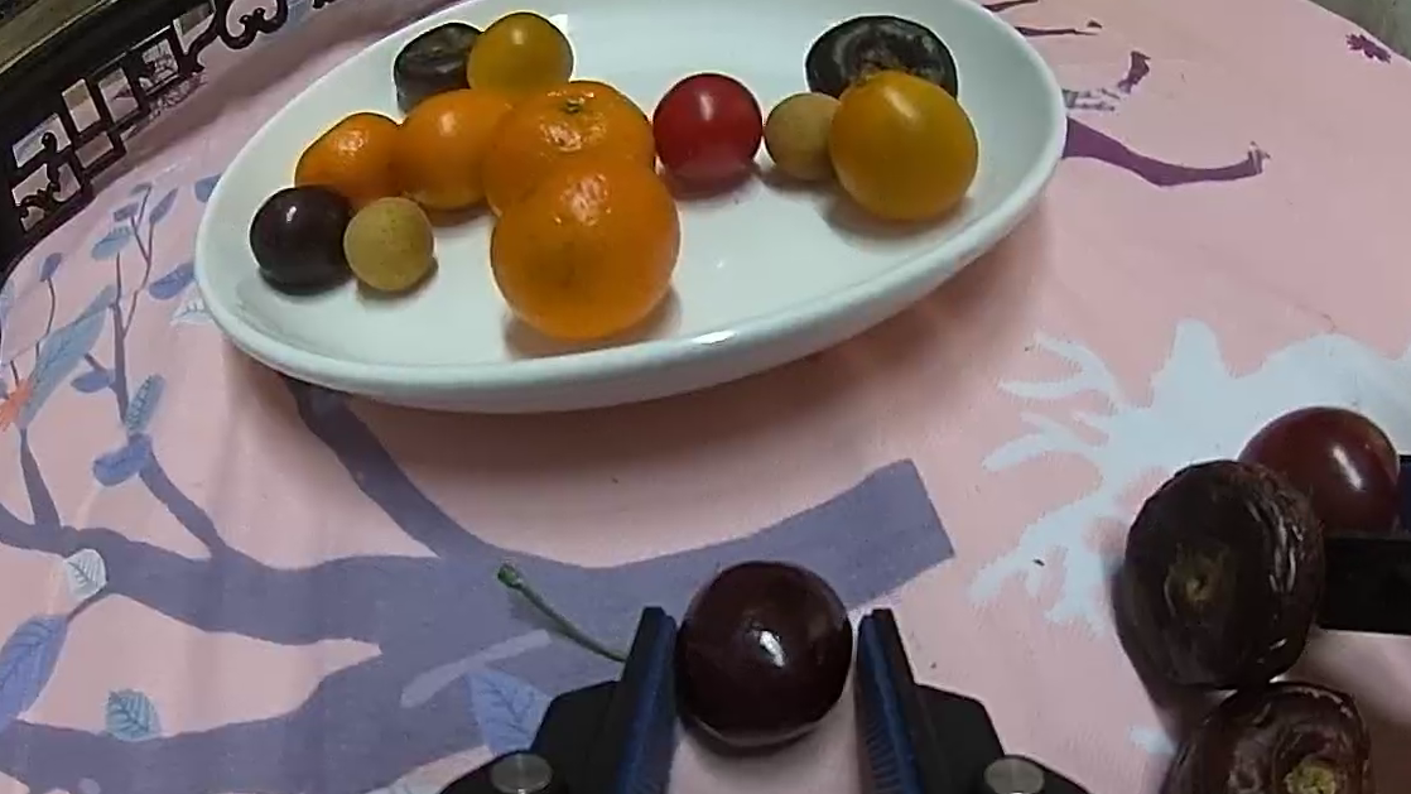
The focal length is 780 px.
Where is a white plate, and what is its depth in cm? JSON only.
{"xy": [786, 272], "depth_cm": 18.4}
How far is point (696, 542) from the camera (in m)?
0.145
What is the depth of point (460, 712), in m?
0.123
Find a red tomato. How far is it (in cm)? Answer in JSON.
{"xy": [709, 118], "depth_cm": 18.9}
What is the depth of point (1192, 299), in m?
0.186
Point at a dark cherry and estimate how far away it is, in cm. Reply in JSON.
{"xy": [765, 643], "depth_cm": 11.0}
